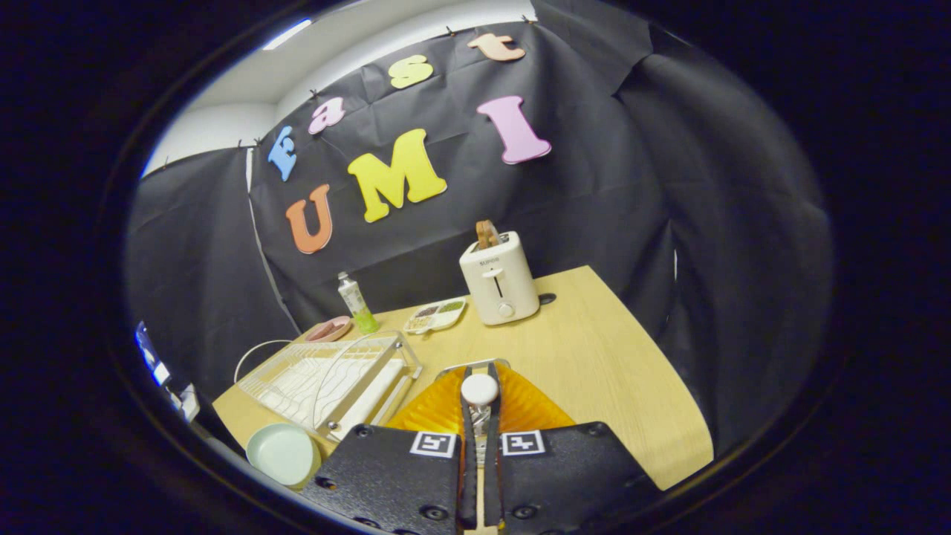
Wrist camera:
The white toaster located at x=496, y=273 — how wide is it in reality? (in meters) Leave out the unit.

0.116

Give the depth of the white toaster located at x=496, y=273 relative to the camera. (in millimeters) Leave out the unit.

400

